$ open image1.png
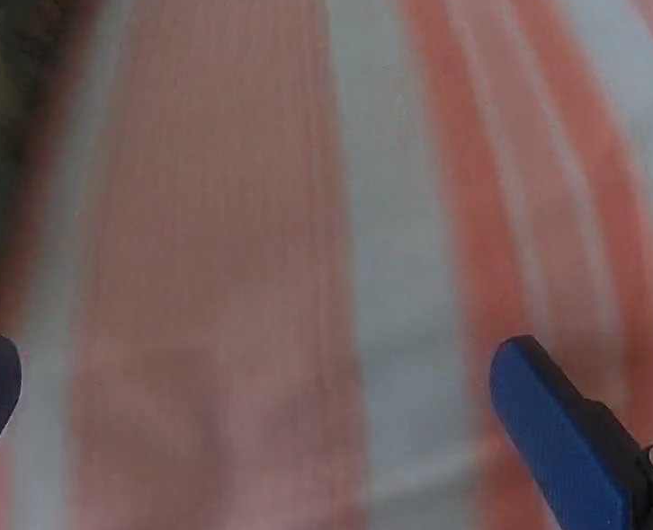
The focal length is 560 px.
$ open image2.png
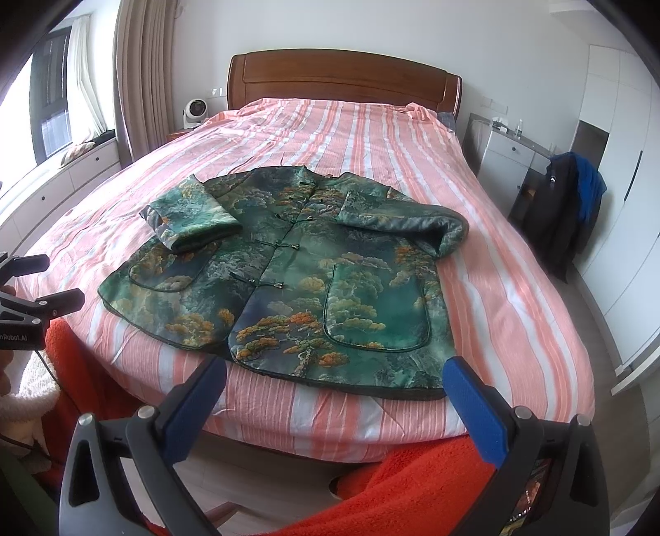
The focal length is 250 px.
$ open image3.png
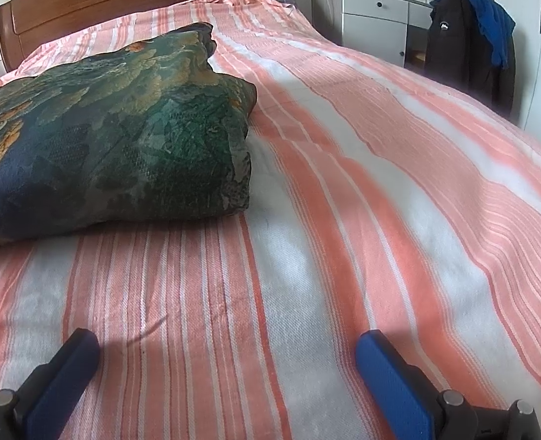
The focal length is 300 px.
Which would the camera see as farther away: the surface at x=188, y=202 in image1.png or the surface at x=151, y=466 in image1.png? The surface at x=188, y=202 in image1.png
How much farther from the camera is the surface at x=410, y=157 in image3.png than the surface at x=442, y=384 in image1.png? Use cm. 8.3 cm
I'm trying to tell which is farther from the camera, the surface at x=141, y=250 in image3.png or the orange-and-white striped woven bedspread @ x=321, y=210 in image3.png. The orange-and-white striped woven bedspread @ x=321, y=210 in image3.png
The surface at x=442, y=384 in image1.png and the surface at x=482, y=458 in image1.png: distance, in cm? About 1.9 cm
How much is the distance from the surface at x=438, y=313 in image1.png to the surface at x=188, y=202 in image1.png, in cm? About 7.8 cm
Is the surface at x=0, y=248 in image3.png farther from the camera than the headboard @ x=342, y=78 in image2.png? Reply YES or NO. NO
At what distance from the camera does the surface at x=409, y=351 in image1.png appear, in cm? About 12.3 cm
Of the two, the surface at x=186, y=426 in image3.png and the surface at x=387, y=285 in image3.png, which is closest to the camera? The surface at x=186, y=426 in image3.png
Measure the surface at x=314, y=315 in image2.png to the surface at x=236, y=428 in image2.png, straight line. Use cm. About 18.3 cm
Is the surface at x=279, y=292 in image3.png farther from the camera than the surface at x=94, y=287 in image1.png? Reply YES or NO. NO
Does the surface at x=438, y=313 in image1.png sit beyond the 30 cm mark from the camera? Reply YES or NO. NO
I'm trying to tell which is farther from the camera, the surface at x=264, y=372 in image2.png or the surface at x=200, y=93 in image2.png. The surface at x=200, y=93 in image2.png
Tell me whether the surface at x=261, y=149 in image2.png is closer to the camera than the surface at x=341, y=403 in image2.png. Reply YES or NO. NO
